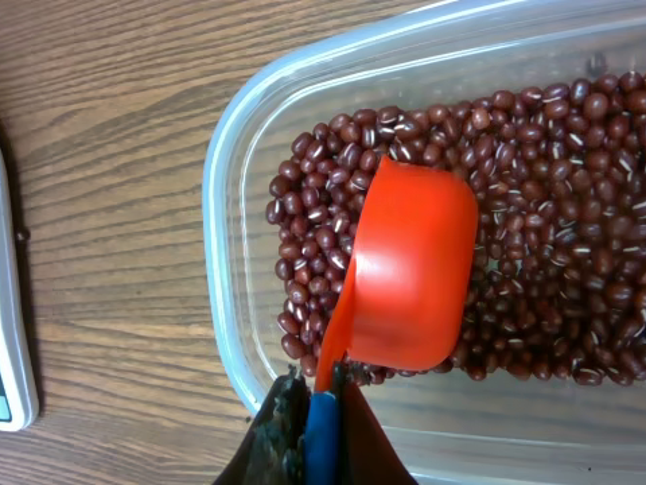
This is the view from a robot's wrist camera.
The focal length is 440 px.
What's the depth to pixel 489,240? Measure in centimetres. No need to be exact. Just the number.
14
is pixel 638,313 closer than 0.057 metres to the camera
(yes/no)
No.
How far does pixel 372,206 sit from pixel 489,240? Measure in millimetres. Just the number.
51
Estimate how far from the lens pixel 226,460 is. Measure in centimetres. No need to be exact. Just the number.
22
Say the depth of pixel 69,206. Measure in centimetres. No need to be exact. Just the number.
25
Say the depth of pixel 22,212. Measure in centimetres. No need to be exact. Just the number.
26
